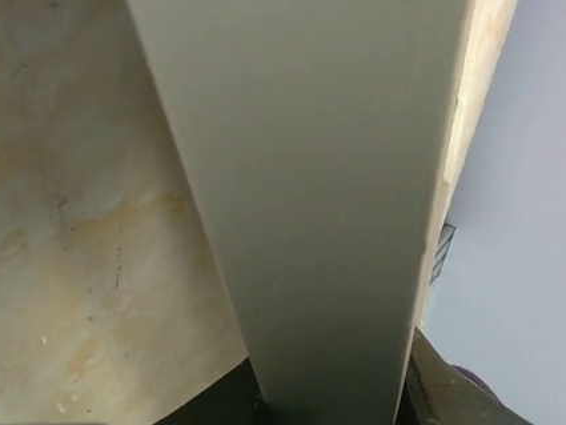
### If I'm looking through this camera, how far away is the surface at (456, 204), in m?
It's 0.735 m away.

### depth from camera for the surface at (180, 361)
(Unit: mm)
254 mm from the camera.

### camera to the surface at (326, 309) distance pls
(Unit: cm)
Around 7.3 cm.

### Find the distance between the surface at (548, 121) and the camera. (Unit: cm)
63.2 cm, roughly.

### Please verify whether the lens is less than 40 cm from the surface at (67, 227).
yes

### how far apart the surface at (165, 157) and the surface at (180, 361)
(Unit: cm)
It's about 10.3 cm.

